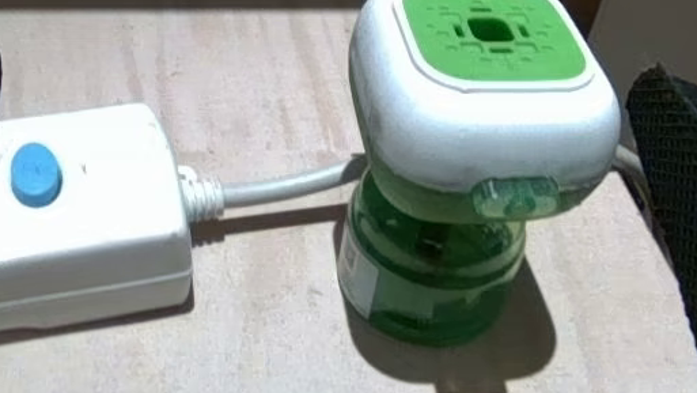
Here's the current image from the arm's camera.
**Question:** How far from the camera would you say point (419, 293) is? In millimetres, please.
**Answer:** 219 mm

**Question:** How far from the camera would you say point (473, 199) is? In millimetres, please.
**Answer:** 176 mm

**Question:** How far from the camera would you say point (264, 388) is? In millimetres, please.
**Answer:** 221 mm

